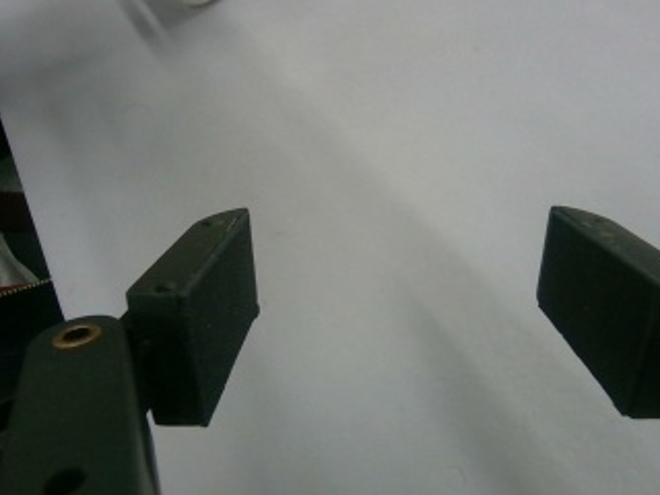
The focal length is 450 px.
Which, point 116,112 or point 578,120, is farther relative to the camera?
point 116,112

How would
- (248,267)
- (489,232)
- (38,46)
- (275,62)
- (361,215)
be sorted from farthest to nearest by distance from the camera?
(38,46)
(275,62)
(361,215)
(489,232)
(248,267)

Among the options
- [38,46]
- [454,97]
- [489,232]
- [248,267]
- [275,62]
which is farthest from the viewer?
[38,46]

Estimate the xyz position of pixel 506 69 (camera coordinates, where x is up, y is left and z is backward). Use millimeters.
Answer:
(93, -92, -225)

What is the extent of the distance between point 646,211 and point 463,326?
0.289 ft

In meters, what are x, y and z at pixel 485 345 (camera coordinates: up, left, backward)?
(-0.036, -0.057, -0.160)

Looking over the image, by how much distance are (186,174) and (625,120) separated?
0.713ft

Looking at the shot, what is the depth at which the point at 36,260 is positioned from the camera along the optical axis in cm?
32.0

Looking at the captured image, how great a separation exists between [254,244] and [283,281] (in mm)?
26

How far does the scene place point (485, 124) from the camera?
0.691ft

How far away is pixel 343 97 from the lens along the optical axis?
245 mm

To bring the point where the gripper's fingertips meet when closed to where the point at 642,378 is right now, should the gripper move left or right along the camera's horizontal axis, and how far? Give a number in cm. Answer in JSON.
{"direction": "right", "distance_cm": 3.5}

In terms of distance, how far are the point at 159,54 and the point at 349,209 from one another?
19.8 cm

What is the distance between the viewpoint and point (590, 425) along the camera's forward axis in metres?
0.138

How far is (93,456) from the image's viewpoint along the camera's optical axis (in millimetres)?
52

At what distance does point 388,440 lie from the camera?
0.153m

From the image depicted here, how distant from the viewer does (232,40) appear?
299 mm

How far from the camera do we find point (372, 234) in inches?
7.75

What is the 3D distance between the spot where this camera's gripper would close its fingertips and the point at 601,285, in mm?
45

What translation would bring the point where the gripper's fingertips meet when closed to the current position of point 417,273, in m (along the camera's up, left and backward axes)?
(-0.004, -0.018, -0.070)

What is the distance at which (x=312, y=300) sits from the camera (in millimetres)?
188

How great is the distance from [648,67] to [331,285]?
18.5cm

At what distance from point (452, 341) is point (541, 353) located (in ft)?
0.102

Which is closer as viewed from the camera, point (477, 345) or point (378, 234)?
point (477, 345)

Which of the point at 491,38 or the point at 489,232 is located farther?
the point at 491,38

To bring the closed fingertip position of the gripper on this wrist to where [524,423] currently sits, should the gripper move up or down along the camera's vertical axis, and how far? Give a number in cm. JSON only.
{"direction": "down", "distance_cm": 5.2}

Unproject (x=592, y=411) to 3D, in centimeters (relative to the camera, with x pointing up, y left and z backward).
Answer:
(-5.4, -8.6, -14.0)
